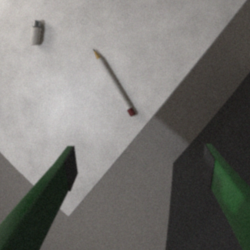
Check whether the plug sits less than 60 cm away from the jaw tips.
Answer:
yes
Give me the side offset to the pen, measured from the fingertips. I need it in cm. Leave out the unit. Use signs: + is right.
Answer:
-3.8
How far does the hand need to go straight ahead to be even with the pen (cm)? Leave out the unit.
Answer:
24.7
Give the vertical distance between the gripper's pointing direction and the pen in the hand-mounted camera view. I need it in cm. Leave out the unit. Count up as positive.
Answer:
0.3
